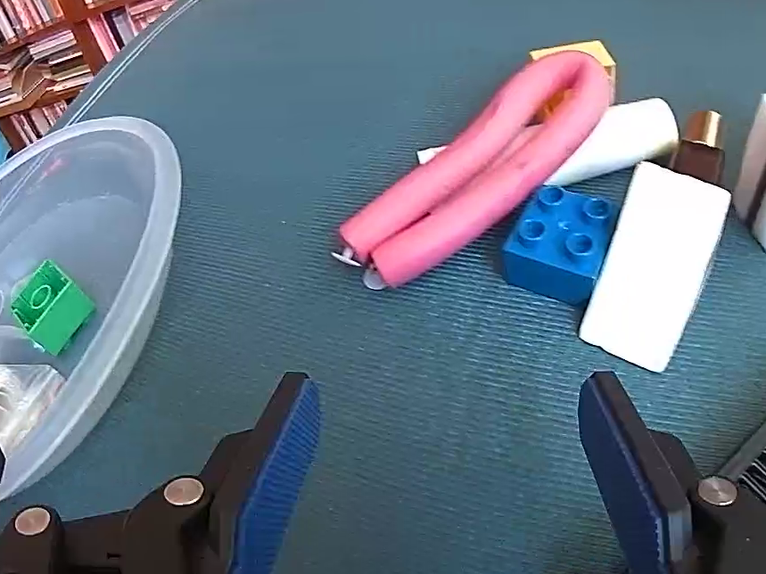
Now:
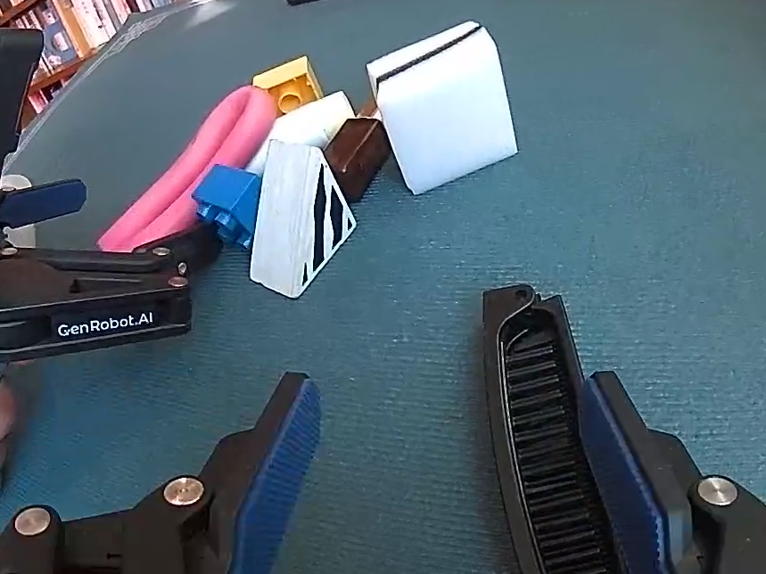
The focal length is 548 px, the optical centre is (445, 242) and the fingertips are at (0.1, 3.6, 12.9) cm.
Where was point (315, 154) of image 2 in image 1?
[711, 189]
